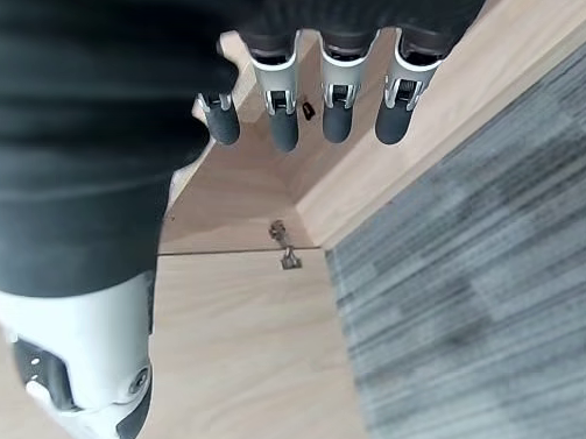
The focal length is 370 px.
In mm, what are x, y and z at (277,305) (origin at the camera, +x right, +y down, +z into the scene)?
(-27, 154, 649)

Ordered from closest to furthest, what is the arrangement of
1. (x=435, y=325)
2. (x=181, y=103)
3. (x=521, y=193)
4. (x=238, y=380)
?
(x=181, y=103), (x=238, y=380), (x=521, y=193), (x=435, y=325)

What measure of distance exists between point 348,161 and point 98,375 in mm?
700

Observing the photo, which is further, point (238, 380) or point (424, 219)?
point (424, 219)

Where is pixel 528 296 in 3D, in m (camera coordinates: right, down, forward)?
(0.363, 0.120, 0.595)

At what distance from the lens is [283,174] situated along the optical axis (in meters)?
0.830

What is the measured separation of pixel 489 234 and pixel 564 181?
0.416ft

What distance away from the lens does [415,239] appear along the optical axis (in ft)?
2.320

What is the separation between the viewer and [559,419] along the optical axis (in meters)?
0.564

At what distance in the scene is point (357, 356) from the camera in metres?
0.776

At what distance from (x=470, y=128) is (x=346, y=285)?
381mm

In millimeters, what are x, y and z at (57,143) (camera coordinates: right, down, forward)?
(-27, -9, 41)

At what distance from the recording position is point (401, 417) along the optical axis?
0.715 m

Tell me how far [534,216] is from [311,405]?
0.471 meters

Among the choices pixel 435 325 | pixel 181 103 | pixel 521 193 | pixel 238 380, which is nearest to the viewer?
pixel 181 103

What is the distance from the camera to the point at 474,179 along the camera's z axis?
2.120 ft

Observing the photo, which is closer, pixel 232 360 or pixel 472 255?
pixel 232 360

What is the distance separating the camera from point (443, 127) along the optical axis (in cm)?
62.6

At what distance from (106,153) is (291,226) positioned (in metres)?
0.721

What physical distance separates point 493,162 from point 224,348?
525 mm

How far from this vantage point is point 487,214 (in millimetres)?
633

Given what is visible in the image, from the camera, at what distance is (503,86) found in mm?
574
